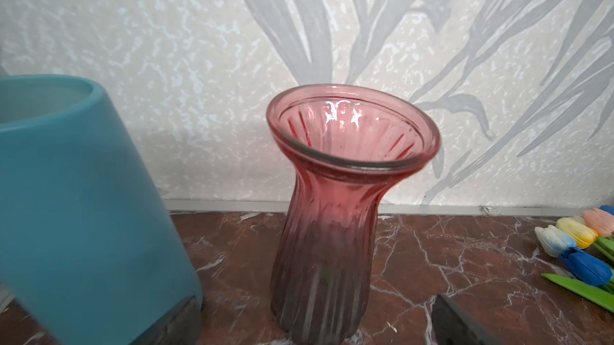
Operator: As seen from the camera, a string stretched from the vase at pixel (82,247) to the gripper would run in which direction, right or left?
Robot: Right.
Operator: To place a caption next to the vase outside the gap between the vase and the gripper, should it sit to the right or left of the vase?
Robot: Left.
